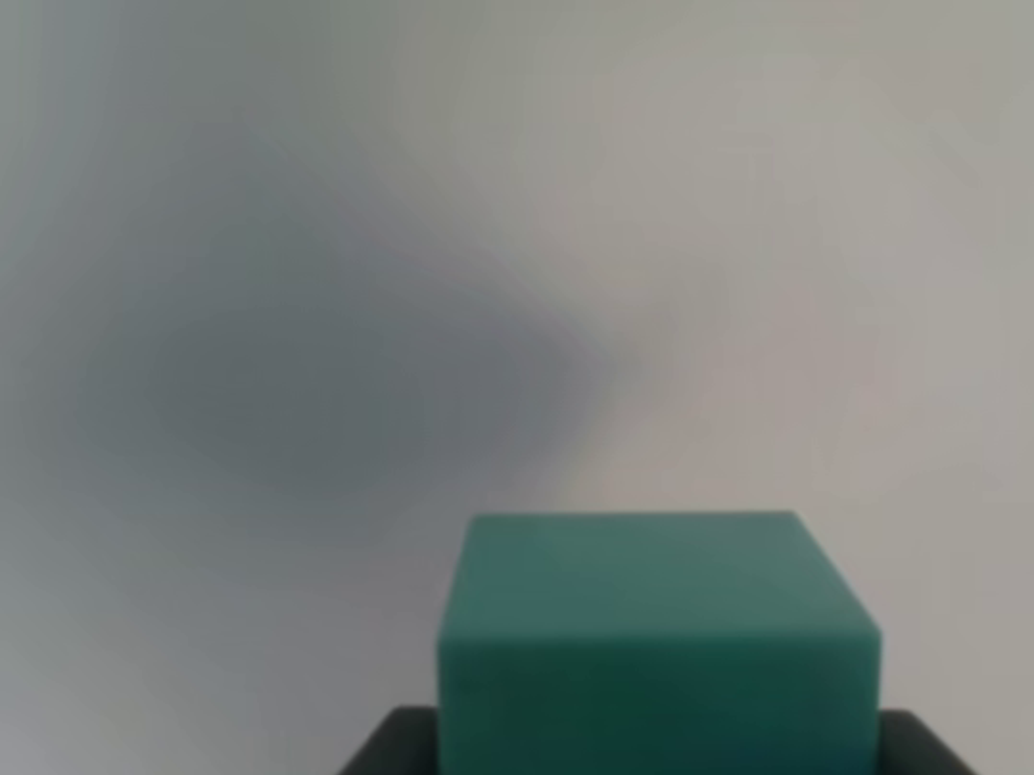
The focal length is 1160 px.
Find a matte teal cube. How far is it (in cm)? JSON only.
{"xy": [658, 680], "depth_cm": 11.0}
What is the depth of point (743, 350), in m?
0.240
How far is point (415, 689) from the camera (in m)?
0.247
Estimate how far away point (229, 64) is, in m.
0.210
